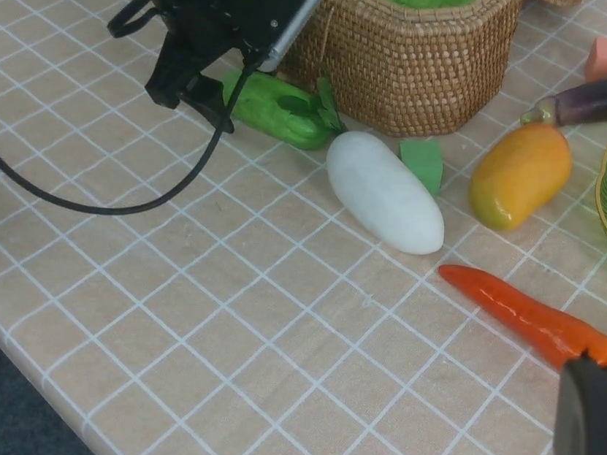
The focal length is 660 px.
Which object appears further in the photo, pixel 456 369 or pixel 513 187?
pixel 513 187

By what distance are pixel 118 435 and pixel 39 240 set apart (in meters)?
0.19

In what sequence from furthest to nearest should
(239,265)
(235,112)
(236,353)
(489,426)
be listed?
1. (235,112)
2. (239,265)
3. (236,353)
4. (489,426)

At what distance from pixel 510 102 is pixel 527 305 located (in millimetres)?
262

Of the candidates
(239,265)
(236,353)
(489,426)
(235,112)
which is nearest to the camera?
(489,426)

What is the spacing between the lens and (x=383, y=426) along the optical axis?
43.6cm

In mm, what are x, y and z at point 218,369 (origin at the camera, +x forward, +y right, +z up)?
(470, -59, -100)

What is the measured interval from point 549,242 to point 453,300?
103 millimetres

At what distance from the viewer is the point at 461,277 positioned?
493 mm

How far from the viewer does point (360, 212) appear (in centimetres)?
52.7

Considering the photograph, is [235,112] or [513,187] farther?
[235,112]

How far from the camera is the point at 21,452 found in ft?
3.79

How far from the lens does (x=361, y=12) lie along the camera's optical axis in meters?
0.54

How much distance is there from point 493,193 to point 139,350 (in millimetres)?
289

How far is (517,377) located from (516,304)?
0.05 meters

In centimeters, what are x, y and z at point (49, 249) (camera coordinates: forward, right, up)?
(54.6, -19.8, -1.8)

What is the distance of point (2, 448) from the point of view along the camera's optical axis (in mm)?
1164

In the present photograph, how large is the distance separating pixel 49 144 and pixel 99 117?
0.05 meters

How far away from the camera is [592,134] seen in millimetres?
607

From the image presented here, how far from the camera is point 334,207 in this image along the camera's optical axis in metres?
0.56

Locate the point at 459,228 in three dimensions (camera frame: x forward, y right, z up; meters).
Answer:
(0.542, 0.129, 0.000)

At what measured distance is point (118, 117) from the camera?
2.117ft

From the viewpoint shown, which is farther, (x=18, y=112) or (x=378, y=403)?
(x=18, y=112)
